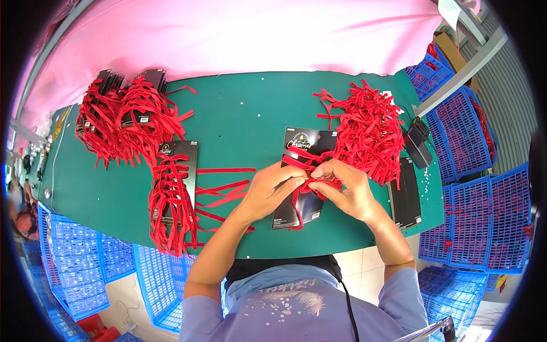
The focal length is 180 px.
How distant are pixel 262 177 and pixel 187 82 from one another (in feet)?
1.396

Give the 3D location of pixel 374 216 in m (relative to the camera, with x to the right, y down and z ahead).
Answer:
(0.174, 0.079, 0.260)

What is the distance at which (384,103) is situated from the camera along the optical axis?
15.90 inches

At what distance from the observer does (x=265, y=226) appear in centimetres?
37.6

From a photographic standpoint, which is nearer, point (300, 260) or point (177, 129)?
point (177, 129)

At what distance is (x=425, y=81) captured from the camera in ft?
2.037

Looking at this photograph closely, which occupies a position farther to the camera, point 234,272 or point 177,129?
point 234,272

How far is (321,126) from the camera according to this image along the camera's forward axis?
0.450m

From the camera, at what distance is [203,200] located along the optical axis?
0.384 meters

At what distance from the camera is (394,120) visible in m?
0.385

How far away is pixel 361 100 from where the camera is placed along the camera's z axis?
0.416 m

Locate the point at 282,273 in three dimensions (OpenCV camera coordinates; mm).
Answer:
(22, 268, 401)

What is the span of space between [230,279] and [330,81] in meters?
0.687

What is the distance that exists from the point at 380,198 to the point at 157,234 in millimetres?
588

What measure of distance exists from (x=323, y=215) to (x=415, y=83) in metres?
0.964

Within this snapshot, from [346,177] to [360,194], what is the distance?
0.036 metres

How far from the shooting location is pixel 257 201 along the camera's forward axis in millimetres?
281

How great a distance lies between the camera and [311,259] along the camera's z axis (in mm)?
477

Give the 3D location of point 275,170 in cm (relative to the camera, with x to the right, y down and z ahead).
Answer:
(0.2, -0.2, 28.6)

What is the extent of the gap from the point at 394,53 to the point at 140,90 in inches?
32.49
